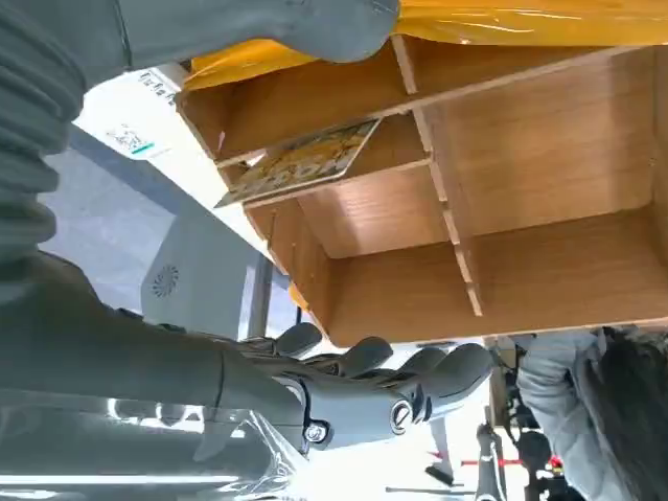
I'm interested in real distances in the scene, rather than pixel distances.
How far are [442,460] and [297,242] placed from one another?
3.57m

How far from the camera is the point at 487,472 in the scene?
70.34 inches

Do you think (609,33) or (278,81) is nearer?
(609,33)

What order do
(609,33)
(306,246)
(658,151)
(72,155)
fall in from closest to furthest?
1. (609,33)
2. (658,151)
3. (306,246)
4. (72,155)

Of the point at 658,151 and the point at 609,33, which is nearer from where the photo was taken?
the point at 609,33

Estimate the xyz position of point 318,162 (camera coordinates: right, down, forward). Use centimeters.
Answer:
(-0.6, -3.2, 16.6)

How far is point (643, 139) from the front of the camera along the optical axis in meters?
0.21

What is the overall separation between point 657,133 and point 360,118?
0.471 feet

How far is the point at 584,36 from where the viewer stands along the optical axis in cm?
15.2

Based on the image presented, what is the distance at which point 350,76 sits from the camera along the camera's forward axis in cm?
20.3

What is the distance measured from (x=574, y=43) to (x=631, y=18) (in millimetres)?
18

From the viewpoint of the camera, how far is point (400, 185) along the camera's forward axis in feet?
0.86

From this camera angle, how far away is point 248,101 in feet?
0.75

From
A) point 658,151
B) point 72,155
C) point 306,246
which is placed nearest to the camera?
point 658,151

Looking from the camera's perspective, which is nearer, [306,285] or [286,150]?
[286,150]

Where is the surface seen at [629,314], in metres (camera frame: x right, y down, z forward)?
(0.150, 0.032, 0.220)

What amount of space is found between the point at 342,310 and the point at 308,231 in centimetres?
5.5

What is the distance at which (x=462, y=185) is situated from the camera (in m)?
0.25

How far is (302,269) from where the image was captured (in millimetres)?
279

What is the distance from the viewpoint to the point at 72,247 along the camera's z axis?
2304 millimetres

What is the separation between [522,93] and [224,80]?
138 mm

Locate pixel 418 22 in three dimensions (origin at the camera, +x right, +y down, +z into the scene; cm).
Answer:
(3.1, -8.4, 16.5)

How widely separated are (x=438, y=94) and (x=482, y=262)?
0.12 metres
